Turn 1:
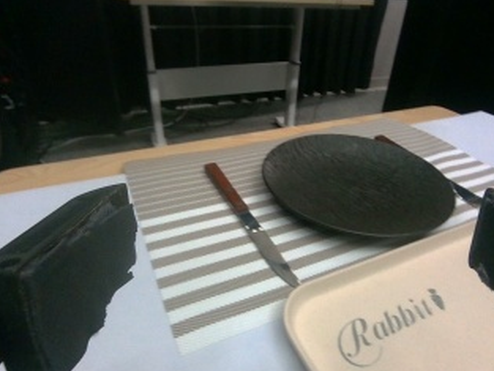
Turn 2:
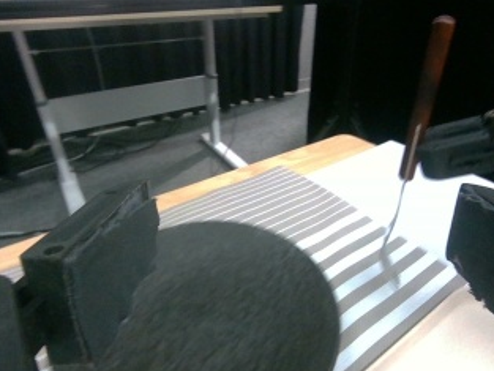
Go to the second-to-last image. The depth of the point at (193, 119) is 211.4 cm.
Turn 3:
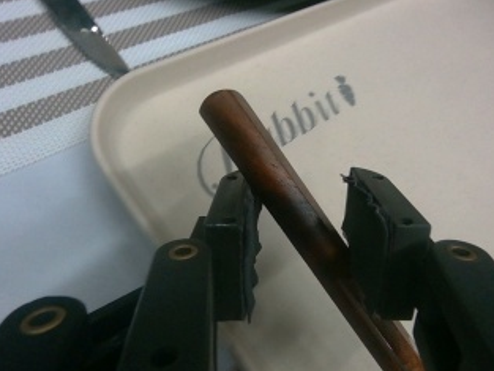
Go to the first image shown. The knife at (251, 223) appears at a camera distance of 32.5 cm.
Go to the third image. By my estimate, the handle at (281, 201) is 8.9 cm from the camera.
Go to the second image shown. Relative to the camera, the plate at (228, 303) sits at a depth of 28.0 cm.
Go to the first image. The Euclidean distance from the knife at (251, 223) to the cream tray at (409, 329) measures 15.8 cm.
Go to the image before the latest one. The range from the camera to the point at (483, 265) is 7.9 cm.
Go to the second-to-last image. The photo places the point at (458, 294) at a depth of 27.5 cm.
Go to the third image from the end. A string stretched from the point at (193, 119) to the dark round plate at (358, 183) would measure 183.7 cm.
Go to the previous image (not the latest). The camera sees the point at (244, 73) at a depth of 235.2 cm.
